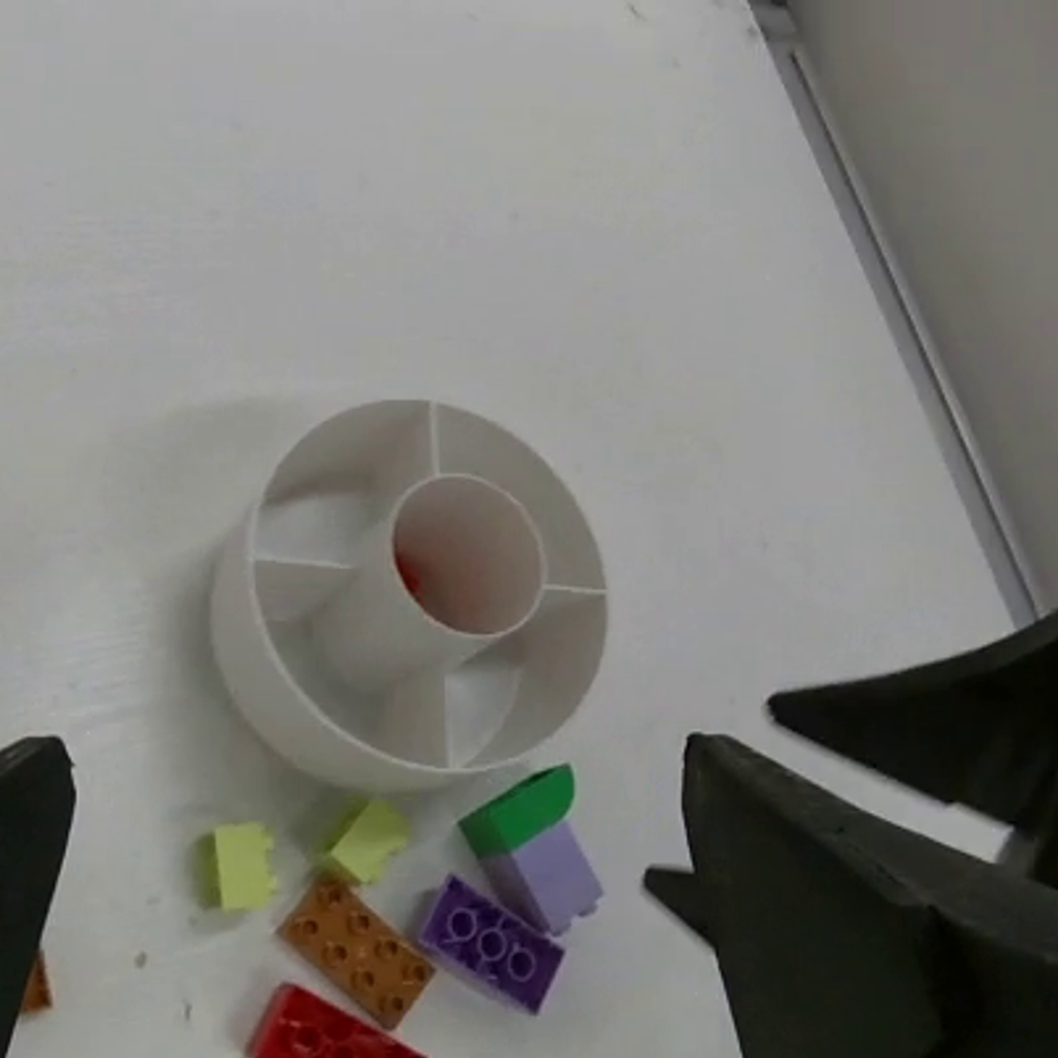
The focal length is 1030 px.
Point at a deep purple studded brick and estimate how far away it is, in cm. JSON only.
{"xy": [469, 932], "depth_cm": 43.1}
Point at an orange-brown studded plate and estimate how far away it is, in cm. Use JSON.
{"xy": [340, 935], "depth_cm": 42.2}
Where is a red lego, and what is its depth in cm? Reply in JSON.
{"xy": [306, 1040], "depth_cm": 39.9}
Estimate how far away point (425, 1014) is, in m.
0.436
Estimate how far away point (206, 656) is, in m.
0.441
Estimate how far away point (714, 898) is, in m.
0.137
